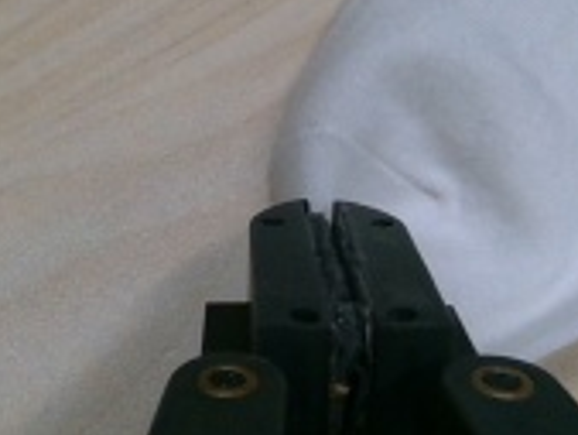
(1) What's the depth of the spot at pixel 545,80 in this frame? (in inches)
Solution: 4.5 in
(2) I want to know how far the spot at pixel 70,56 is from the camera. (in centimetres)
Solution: 13.0 cm
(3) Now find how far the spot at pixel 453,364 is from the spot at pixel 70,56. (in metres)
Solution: 0.090 m
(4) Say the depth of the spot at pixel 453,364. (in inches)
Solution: 2.8 in
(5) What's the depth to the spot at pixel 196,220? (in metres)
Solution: 0.118 m
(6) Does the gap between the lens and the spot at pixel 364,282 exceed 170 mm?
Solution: no
